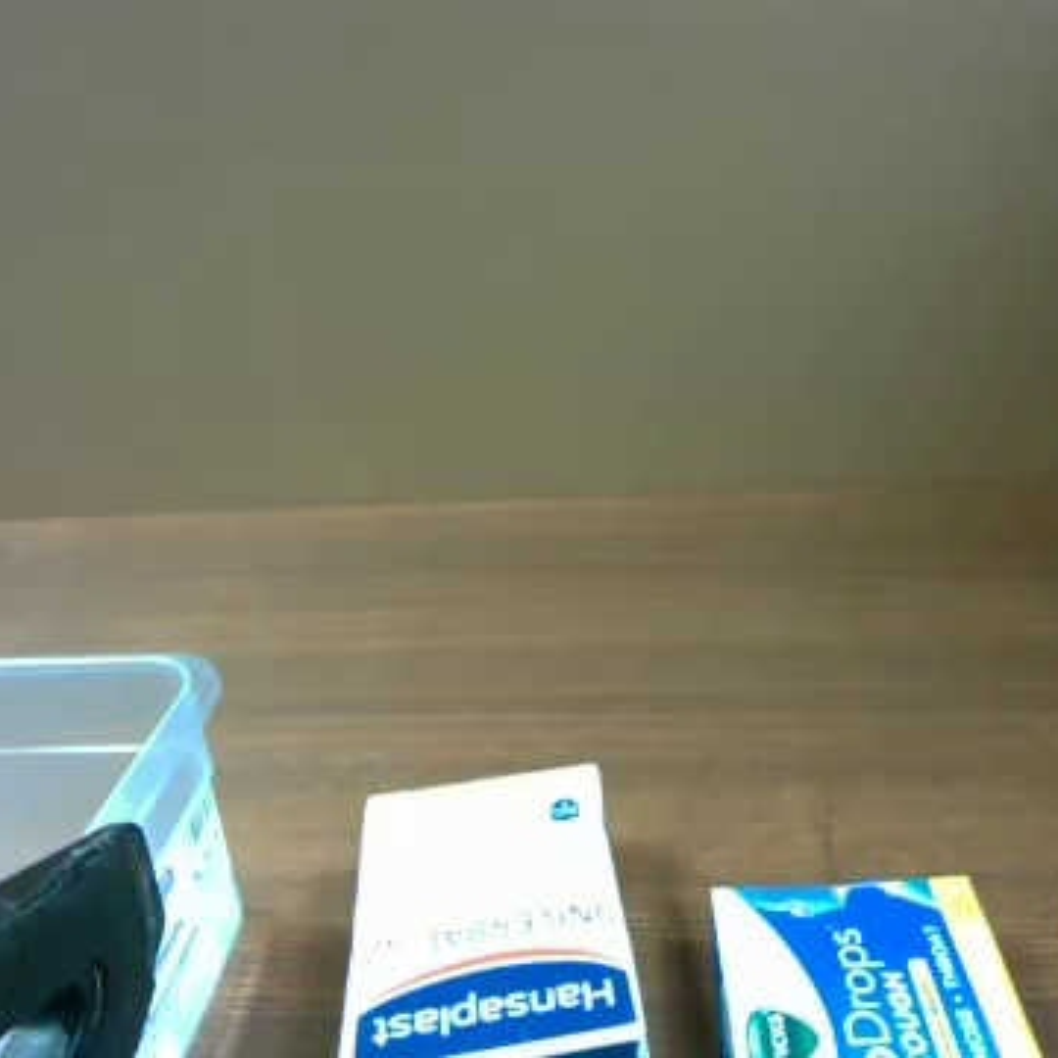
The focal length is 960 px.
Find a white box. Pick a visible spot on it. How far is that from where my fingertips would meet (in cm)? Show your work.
Where the fingertips would meet: pixel (638, 875), depth ≈ 9.5 cm
White box: pixel (489, 956), depth ≈ 26.5 cm
Forward = object depth - fingertip depth = 26.5 - 9.5 = 17.0 cm
Right of the fingertips ≈ -4.2 cm
Down from the fingertips ≈ 8.5 cm
Total distance = √(forward² + right² + down²) = √(17.0² + (-4.2)² + 8.5²) = 19.5 cm
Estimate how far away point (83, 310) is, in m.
0.58
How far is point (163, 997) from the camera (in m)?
0.26
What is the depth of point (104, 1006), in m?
0.09
